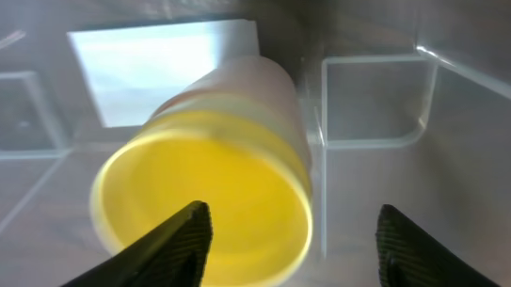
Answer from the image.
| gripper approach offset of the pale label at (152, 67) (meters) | 0.135 |
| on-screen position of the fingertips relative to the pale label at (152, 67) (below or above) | below |
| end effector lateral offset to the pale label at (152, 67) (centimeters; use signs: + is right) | -9.6 |
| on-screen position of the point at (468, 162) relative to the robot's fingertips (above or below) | above |
